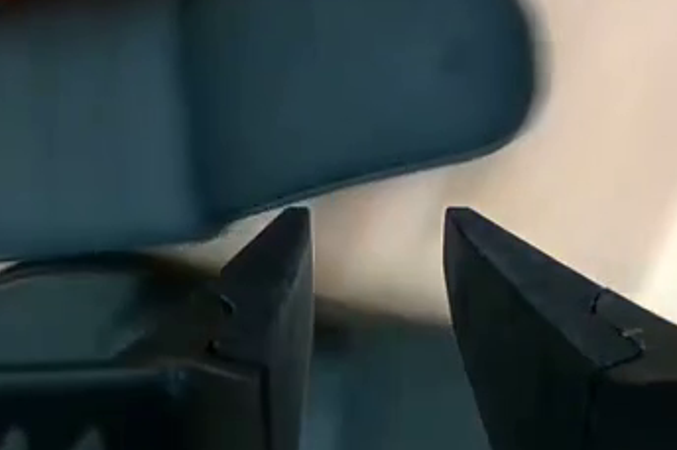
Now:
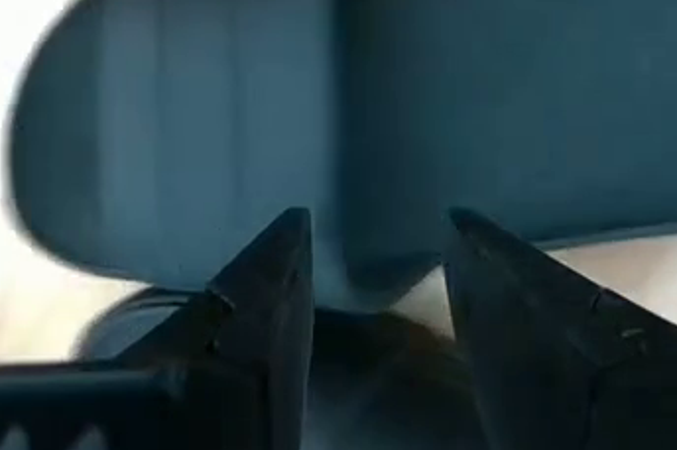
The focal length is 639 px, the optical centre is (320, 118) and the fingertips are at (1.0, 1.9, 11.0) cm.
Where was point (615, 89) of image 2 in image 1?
[343, 91]
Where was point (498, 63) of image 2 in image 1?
[275, 78]
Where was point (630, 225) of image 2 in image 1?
[360, 170]
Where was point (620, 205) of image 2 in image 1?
[354, 159]
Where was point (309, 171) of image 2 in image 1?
[169, 158]
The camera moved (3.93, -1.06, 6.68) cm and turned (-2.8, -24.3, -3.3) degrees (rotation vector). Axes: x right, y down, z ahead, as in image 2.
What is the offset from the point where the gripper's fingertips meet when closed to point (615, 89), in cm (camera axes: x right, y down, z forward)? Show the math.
Same point in image 1: (343, 91)
Lens distortion: small
Without the rotation = (343, 91) rotated by (2.8, 24.3, 3.3) degrees = (640, 64)
Parallax in x = 640 - 615 = 25 px
Pixels from centre = 640 - 320 = 320 px
Depth = (focal length * move right - pixels from centre * move ahead) / parallax = (639 * 3.93 - 320 * 6.68) / 25 = (2511.27 - 2137.6) / 25 = 373.67 / 25 = 14.9 cm
Right of the camera = (x - centre x) * depth / focal length = (615 - 320) * 14.9 / 639 = 6.9 cm
Down from the camera = (y - centre y) * depth / focal length = (89 - 118) * 14.9 / 639 = -0.7 cm
From the fingertips = (right, down, depth) - fingertips = (6.9, -0.7, 14.9) - (1.0, 1.9, 11.0) = (5.9, -2.6, 3.9) cm
Between the fingers? no
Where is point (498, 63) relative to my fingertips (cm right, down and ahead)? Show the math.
Same point in image 1: (275, 78)
Lens distortion: small
Without the rotation = (275, 78) rotated by (2.8, 24.3, 3.3) degrees = (560, 48)
Parallax in x = 560 - 498 = 62 px
Pixels from centre = 560 - 320 = 240 px
Depth = (focal length * move right - pixels from centre * move ahead) / parallax = (639 * 3.93 - 240 * 6.68) / 62 = (2511.27 - 1603.2) / 62 = 908.07 / 62 = 14.6 cm
Right of the camera = (x - centre x) * depth / focal length = (498 - 320) * 14.6 / 639 = 4.1 cm
Down from the camera = (y - centre y) * depth / focal length = (63 - 118) * 14.6 / 639 = -1.3 cm
From the fingertips = (right, down, depth) - fingertips = (4.1, -1.3, 14.6) - (1.0, 1.9, 11.0) = (3.1, -3.2, 3.6) cm
Between the fingers? no
